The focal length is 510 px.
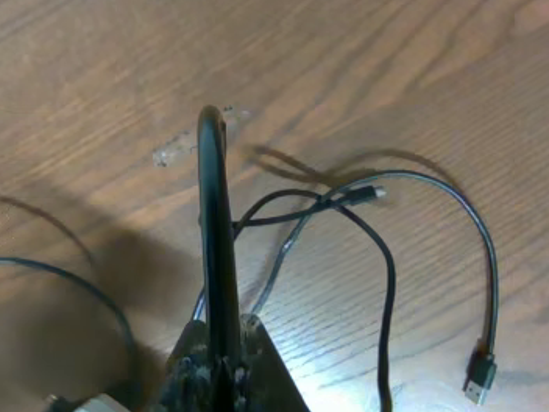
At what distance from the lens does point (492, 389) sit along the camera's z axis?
373mm

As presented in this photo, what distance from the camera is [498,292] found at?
14.50 inches

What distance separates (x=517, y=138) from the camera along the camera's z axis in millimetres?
363

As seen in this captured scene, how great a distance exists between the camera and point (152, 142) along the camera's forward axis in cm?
38.3

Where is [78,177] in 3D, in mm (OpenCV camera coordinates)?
(-157, -23, 389)

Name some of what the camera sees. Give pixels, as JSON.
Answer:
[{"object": "black cable", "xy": [387, 308]}]

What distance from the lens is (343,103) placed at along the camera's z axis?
1.216 feet

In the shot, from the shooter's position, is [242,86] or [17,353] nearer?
[242,86]

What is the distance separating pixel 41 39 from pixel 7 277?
0.198m

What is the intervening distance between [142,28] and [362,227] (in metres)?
0.224

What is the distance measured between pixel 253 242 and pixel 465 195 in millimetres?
151

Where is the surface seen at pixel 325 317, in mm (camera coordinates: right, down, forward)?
(35, 81, 379)

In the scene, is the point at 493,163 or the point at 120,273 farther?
the point at 120,273

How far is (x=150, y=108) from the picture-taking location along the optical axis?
0.382 metres

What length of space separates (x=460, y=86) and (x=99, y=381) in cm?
35.0

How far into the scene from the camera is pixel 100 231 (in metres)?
0.390

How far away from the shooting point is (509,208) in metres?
0.366

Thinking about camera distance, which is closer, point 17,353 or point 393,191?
point 393,191
